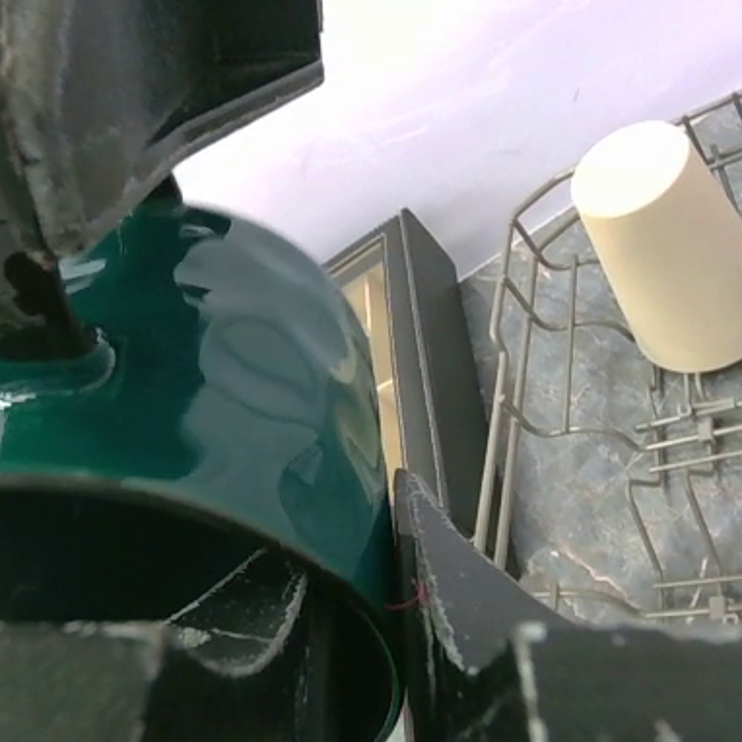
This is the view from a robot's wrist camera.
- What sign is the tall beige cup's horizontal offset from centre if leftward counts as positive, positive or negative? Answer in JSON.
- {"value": "negative"}
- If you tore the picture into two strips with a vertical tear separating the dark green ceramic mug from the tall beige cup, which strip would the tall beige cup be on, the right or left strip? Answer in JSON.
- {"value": "right"}
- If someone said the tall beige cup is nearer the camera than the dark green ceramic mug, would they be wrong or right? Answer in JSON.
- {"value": "wrong"}
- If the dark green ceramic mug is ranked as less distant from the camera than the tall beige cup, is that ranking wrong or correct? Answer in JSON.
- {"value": "correct"}
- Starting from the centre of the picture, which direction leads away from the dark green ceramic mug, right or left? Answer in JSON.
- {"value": "right"}
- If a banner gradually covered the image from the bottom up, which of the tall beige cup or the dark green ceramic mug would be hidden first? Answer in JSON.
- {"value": "the dark green ceramic mug"}
